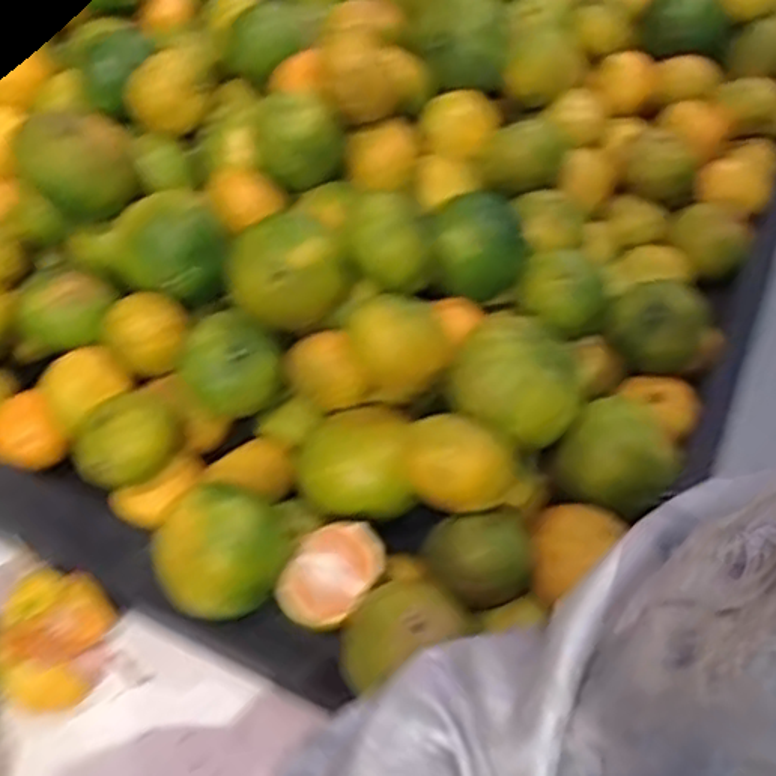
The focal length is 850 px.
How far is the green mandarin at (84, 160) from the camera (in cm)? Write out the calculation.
Endpoints: (15, 166), (135, 166)
Physical size ≈ 8.2 cm
Size in the image = 135 - 15 = 120 px
Depth = focal length × physical size / size in the image = 850 × 8.2 / 120 = 58.1 cm
